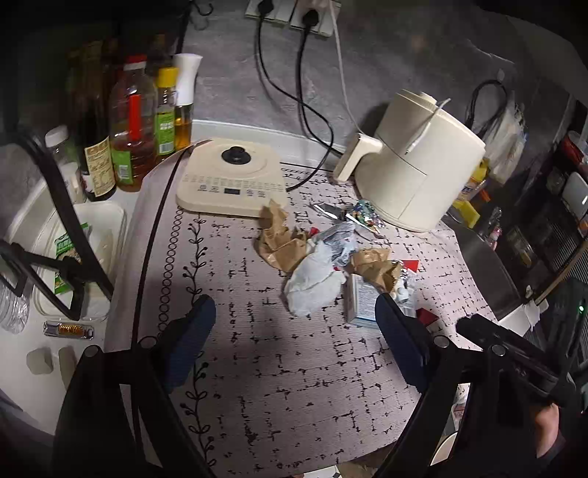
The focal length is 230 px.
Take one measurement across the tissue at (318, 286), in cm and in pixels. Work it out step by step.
Physical span ~ 6.0 cm
Edges: (296, 268), (334, 299)
Span in the image = sqrt((334 - 296)**2 + (299 - 268)**2) = 49 px
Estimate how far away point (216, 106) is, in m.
0.413
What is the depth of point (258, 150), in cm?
43.7
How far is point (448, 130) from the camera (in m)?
0.280
